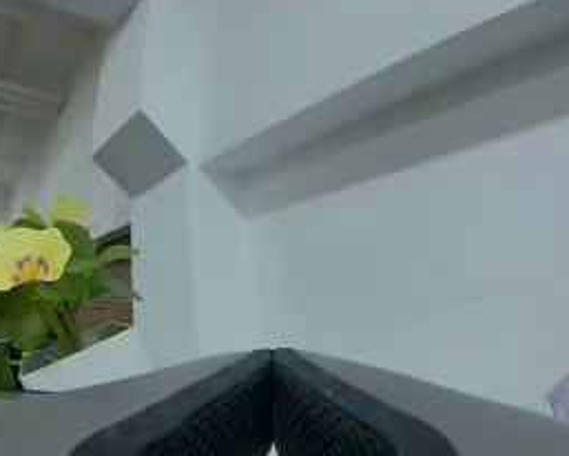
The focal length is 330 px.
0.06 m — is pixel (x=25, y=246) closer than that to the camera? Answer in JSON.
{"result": false}

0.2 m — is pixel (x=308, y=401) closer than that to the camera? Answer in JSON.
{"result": true}

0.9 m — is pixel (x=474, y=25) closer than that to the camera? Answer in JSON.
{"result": true}

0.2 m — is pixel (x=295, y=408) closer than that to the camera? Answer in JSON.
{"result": true}

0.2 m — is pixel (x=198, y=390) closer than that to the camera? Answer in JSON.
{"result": true}

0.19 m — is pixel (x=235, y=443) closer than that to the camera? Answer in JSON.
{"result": true}

